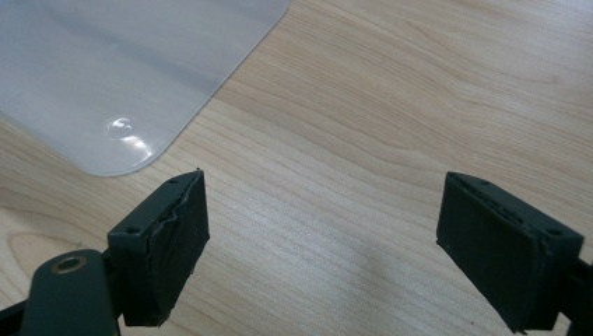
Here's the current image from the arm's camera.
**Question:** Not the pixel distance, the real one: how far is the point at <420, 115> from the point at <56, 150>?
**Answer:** 19.2cm

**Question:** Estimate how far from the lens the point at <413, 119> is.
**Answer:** Around 17.0cm.

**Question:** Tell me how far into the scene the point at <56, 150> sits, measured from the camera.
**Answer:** About 15.1cm.

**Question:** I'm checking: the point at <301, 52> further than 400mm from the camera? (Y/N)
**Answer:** N

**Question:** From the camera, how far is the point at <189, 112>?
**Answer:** Looks like 16.4cm.

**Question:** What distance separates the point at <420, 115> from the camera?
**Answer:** Estimated at 17.2cm.

